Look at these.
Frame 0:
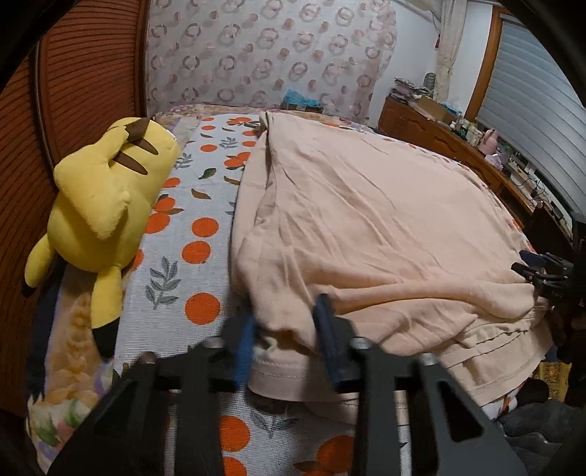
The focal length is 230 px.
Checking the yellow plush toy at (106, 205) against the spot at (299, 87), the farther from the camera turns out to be the spot at (299, 87).
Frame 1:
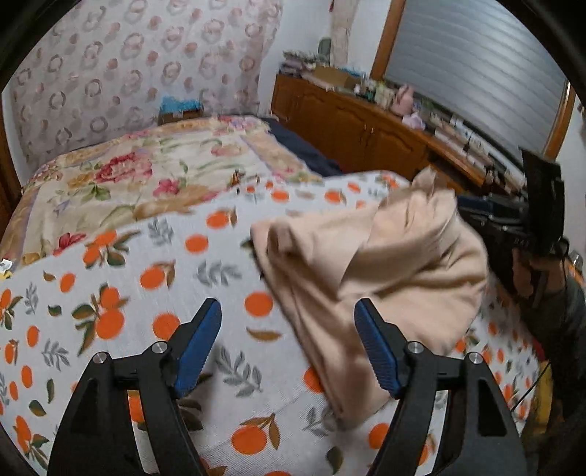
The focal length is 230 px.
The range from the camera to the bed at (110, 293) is 13 cm.
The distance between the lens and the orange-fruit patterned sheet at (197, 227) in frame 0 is 15 cm.
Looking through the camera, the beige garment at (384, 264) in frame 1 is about 14 cm away.
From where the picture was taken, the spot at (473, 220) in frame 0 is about 23 cm away.
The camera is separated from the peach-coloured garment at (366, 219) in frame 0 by 16 cm.
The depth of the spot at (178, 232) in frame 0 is 14 cm.
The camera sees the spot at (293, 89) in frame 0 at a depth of 161 cm.
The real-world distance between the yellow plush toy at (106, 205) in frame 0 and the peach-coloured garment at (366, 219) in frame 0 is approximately 33 cm.
